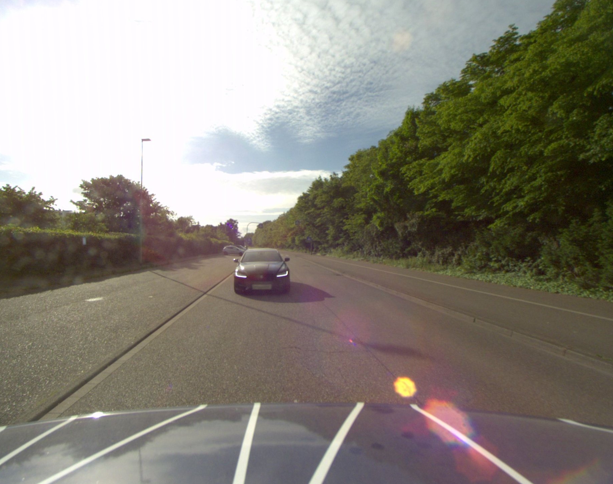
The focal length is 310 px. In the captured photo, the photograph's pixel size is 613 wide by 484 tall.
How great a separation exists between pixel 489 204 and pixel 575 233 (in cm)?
523

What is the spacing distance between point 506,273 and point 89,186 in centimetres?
3712

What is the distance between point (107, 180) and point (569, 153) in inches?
1461

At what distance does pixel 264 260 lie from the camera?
13.0m

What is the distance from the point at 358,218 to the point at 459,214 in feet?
53.8

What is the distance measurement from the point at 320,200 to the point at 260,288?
35.9 m

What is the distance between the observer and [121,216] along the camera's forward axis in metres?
32.1

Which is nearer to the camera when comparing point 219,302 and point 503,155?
point 219,302

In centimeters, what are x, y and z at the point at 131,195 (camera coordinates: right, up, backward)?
(-2018, 534, -3221)

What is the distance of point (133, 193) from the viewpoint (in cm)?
3253

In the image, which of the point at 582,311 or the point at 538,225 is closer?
the point at 582,311

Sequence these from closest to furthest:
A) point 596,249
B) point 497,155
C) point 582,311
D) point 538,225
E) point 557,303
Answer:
point 582,311 < point 557,303 < point 596,249 < point 497,155 < point 538,225

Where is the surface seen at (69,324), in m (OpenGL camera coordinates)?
(-4.92, -1.70, -5.54)

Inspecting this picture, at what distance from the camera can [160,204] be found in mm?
35560

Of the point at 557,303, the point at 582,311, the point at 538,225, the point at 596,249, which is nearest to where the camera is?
the point at 582,311

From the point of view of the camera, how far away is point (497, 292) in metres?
11.4

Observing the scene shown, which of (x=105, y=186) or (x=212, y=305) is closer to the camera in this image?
(x=212, y=305)

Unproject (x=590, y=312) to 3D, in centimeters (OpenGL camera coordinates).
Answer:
(639, -165, -819)

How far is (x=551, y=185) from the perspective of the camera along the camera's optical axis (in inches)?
490

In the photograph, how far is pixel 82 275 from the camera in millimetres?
12059

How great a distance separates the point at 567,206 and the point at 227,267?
61.9ft

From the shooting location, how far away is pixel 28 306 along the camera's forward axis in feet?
22.0

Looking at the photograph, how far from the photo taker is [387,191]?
23983 mm
